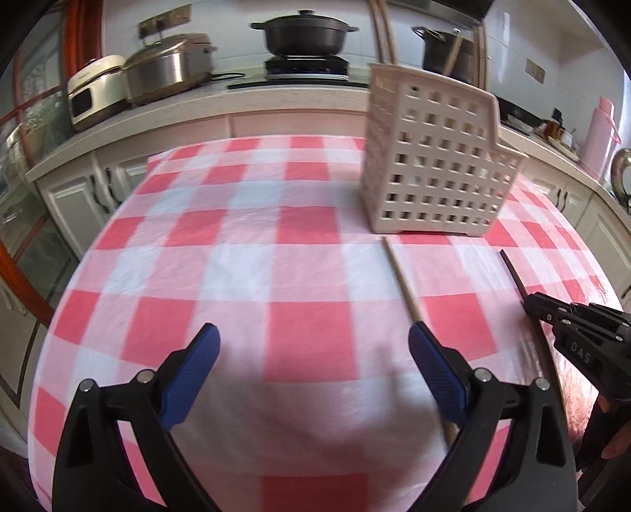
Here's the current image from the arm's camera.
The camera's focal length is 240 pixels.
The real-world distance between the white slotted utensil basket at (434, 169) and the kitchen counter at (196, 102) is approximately 0.408 metres.
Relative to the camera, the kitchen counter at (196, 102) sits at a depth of 0.336 metres.
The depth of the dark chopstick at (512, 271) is 0.191 metres.
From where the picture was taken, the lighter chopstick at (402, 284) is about 0.179 metres away.
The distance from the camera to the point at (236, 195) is 0.265 metres.
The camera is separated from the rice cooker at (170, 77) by 0.439 metres.
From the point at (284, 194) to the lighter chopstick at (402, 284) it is 0.162 metres.
